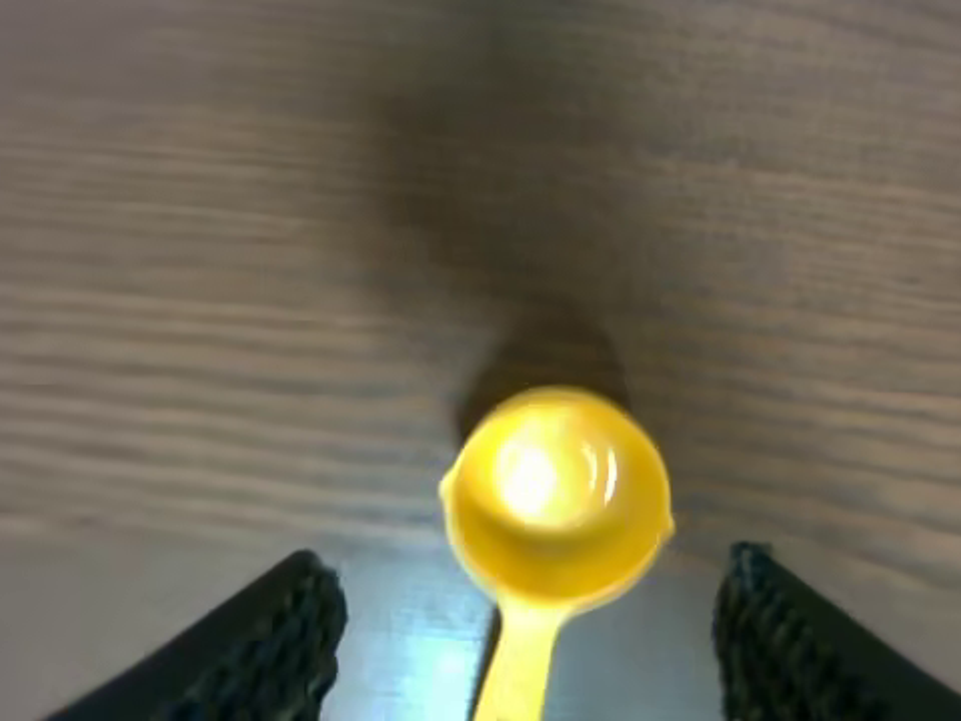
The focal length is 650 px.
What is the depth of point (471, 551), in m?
0.189
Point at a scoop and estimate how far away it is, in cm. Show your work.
Position in the image: (555, 497)
Edge pixels: (461, 565), (671, 535)
Size in the image = √((671 − 461)² + (565 − 535)²) = 212 px
Physical size ≈ 6.3 cm
Distance from the camera = focal length × physical size ÷ size in the image = 650 × 6.3 ÷ 212 = 19.3 cm
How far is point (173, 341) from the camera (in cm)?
21.3
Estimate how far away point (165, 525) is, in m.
0.213
